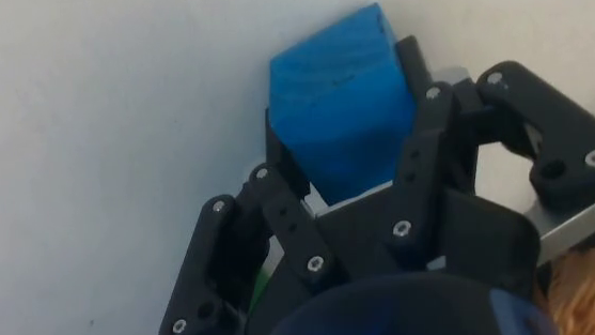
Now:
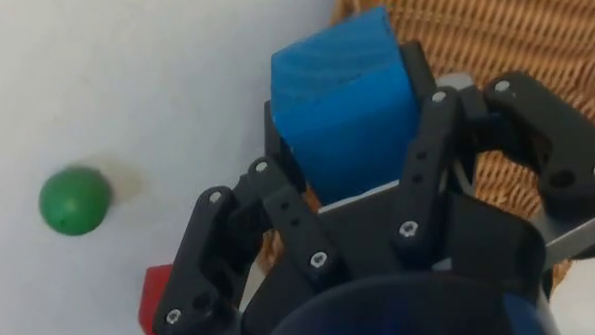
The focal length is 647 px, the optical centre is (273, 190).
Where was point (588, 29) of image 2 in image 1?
out of view
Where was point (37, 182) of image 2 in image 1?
hidden
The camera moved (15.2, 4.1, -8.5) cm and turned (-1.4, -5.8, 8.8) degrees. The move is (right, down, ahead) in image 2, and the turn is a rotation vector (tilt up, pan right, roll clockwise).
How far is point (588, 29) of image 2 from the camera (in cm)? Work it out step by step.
In image 1: out of view, so can't triangulate
Depth: about 36.0 cm
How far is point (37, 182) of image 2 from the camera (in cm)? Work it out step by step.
In image 1: hidden, so can't triangulate
Depth: about 44.4 cm
